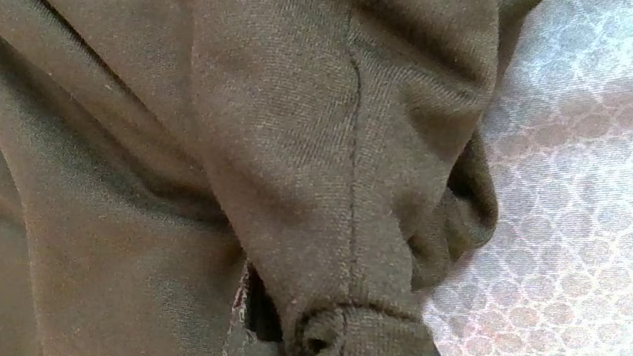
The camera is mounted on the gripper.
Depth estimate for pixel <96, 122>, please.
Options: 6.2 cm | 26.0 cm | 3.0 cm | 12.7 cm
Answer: 12.7 cm
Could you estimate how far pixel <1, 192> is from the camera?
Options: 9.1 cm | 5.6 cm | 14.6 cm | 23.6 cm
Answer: 14.6 cm
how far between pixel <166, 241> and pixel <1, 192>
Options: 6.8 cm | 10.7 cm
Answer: 6.8 cm
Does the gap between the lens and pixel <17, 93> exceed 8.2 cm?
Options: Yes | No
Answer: Yes
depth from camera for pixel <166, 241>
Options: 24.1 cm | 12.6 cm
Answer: 12.6 cm
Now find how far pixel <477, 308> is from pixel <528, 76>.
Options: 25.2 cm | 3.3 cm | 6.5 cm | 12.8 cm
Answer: 6.5 cm
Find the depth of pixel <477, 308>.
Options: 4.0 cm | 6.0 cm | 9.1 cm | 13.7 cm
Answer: 13.7 cm
